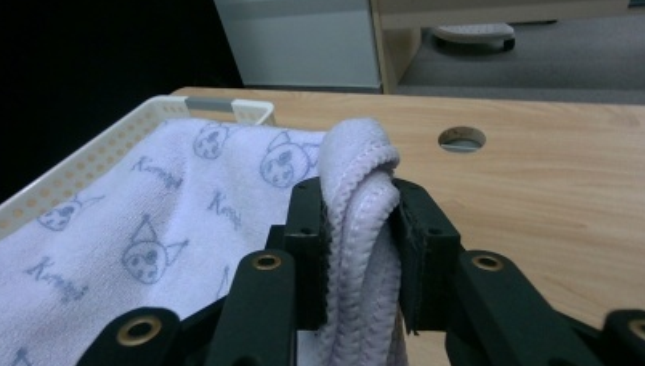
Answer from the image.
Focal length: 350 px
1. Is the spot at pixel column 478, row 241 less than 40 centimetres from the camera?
yes
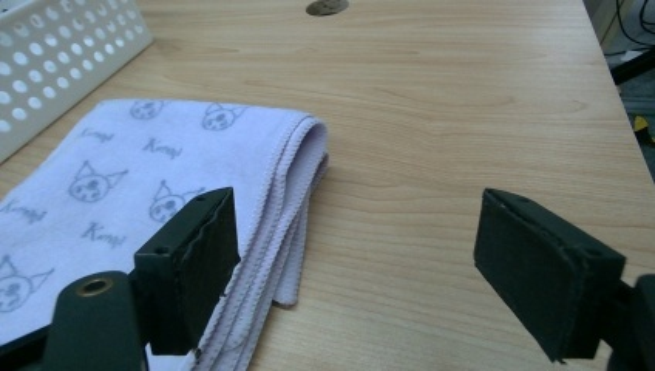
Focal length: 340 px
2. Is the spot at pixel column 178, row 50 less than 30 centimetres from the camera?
no
